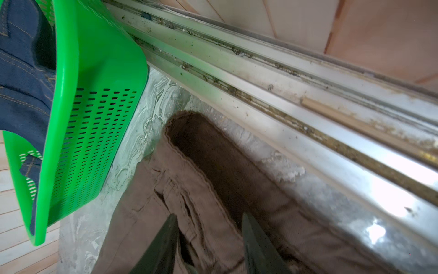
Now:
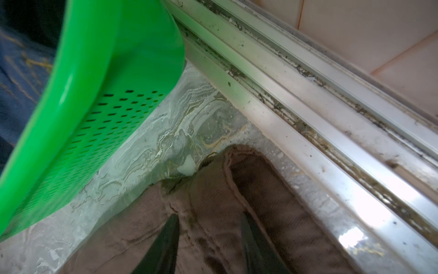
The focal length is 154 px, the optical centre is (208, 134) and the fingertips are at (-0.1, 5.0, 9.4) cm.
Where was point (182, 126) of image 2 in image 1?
[155, 111]
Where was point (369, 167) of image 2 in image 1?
[281, 105]
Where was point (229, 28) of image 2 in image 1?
[183, 36]
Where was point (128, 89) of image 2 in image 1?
[105, 88]
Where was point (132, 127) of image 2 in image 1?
[123, 120]
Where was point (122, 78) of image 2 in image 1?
[98, 82]
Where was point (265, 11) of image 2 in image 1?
[201, 16]
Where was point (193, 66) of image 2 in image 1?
[154, 68]
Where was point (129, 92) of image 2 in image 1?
[107, 90]
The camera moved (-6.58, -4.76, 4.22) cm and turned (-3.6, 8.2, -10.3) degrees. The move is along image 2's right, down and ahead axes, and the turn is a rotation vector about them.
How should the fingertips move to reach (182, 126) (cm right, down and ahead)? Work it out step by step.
Same point in image 1: (155, 111)
Lens distortion: small
With the camera's turn undone = (155, 111) rotated by (3.6, -8.2, 10.3) degrees = (134, 87)
Disparity in x = 134 - 182 = -48 px
Pixels from centre = 134 - 208 = -74 px
Depth = (focal length * move right - pixels from centre * move ahead) / disparity = (154 * (-6.58) - (-74) * 4.22) / (-48) = (-1013.32 - (-312.28)) / (-48) = -701.04 / (-48) = 14.6 cm
Right of the camera = (x - centre x) * depth / focal length = (182 - 208) * 14.6 / 154 = -2.5 cm
Down from the camera = (y - centre y) * depth / focal length = (126 - 134) * 14.6 / 154 = -0.8 cm
Offset = (right, down, depth) - fingertips = (-2.5, -0.8, 14.6) - (-0.1, 5.0, 9.4) = (-2.4, -5.8, 5.2) cm
Between the fingers? no
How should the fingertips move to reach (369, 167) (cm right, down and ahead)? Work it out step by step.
Same point in image 1: (281, 105)
Lens distortion: small
With the camera's turn undone = (281, 105) rotated by (3.6, -8.2, 10.3) degrees = (261, 108)
Disparity in x = 261 - 369 = -108 px
Pixels from centre = 261 - 208 = 53 px
Depth = (focal length * move right - pixels from centre * move ahead) / disparity = (154 * (-6.58) - 53 * 4.22) / (-108) = (-1013.32 - 223.66) / (-108) = -1236.98 / (-108) = 11.5 cm
Right of the camera: about 12.1 cm
Down from the camera: about 2.3 cm
Offset = (right, down, depth) - fingertips = (12.1, 2.3, 11.5) - (-0.1, 5.0, 9.4) = (12.2, -2.7, 2.1) cm
Between the fingers? no
